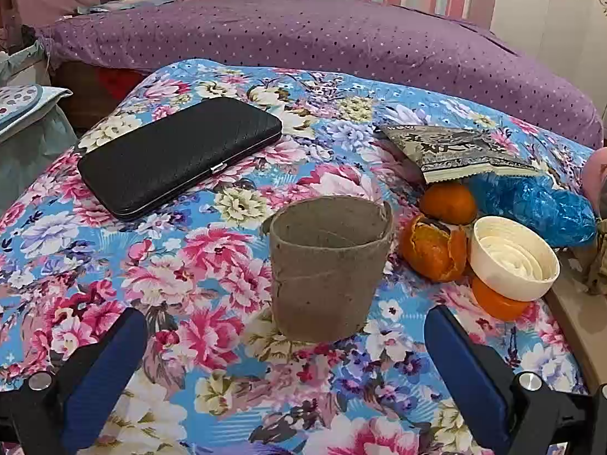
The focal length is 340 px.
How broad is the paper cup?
roughly 44 mm
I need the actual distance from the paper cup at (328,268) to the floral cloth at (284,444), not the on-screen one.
71 mm
